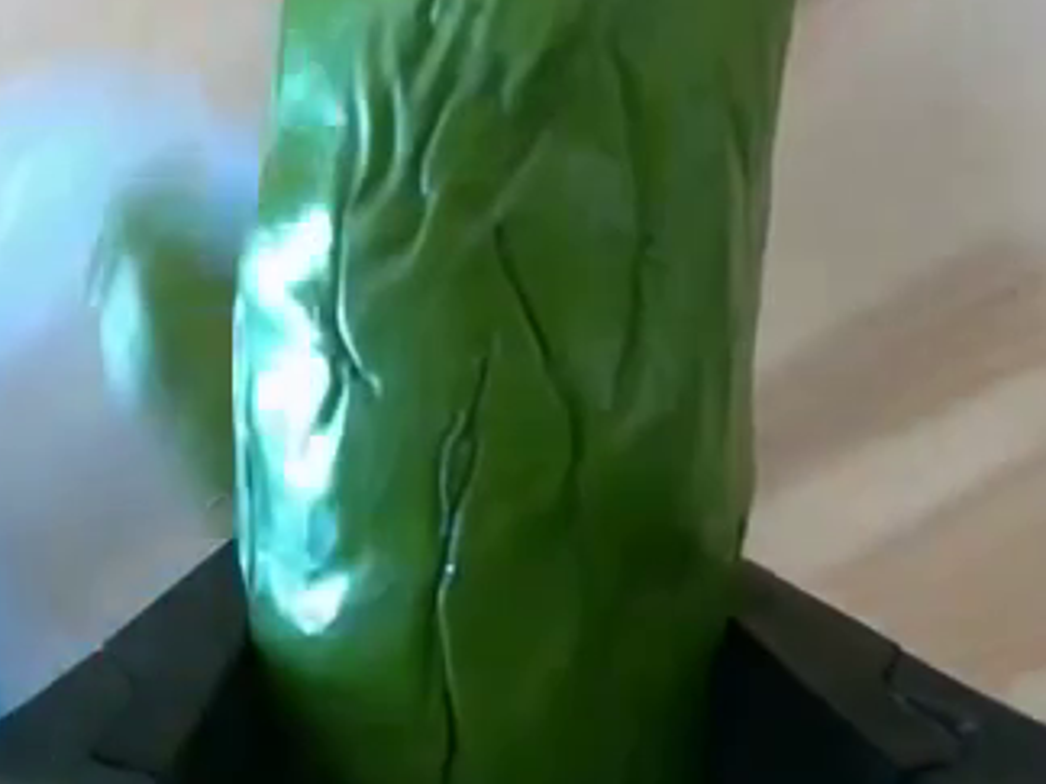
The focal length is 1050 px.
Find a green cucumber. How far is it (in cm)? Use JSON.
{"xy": [508, 343], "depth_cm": 6.7}
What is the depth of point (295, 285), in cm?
7.2
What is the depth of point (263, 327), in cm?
7.5
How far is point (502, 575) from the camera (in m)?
0.07
